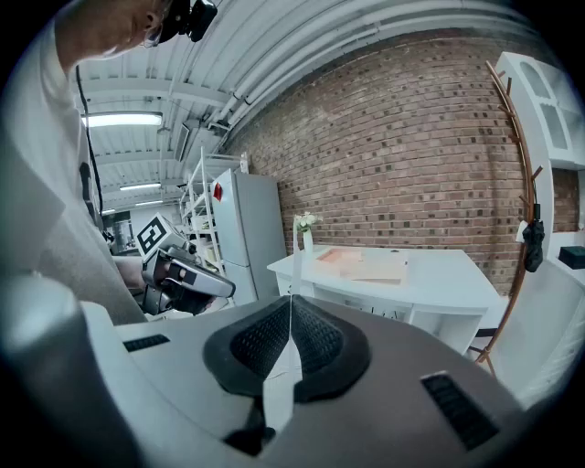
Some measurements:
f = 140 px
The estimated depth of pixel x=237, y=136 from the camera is 209.4 centimeters.
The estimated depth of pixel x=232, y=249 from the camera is 127.7 centimeters.
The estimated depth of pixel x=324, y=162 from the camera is 115.7 centimeters.
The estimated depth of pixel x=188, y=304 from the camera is 17.3 centimeters.
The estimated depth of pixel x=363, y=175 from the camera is 95.6 centimeters.
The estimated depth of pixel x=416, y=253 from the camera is 70.7 centimeters.
